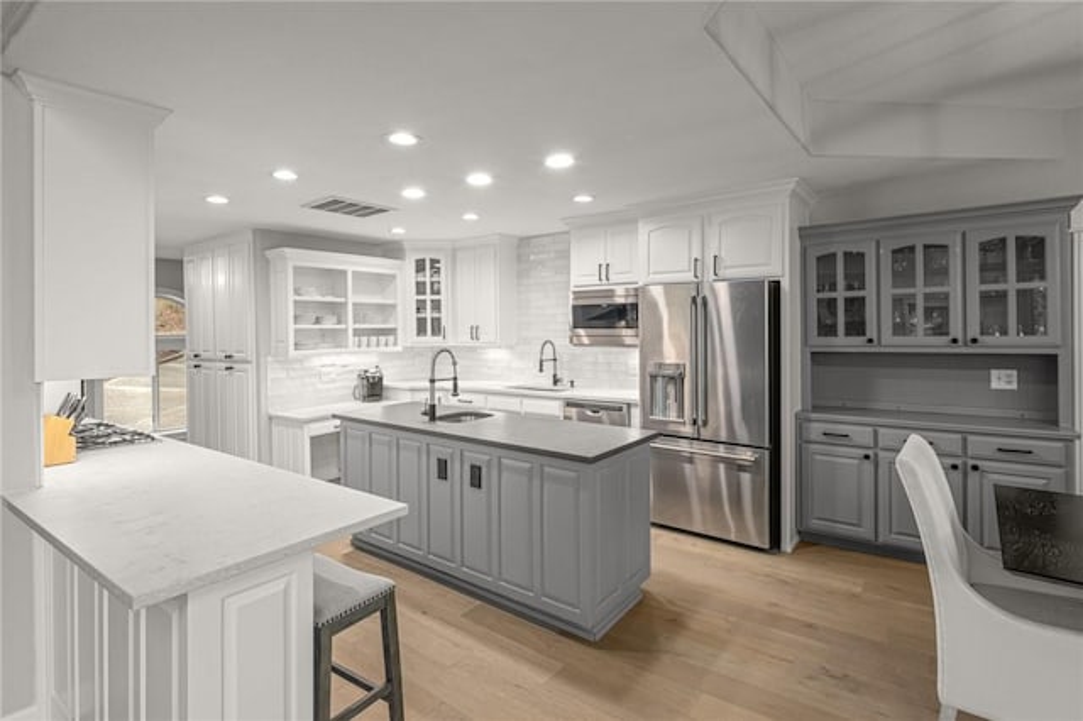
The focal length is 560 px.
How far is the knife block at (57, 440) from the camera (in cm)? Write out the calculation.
Endpoints: (55, 415), (57, 466)
Actual size ≈ 21.7 cm
Apparent size = √((57 - 55)² + (466 - 415)²) = 51 px
Depth = focal length × actual size / apparent size = 560 × 21.7 / 51 = 238.3 cm
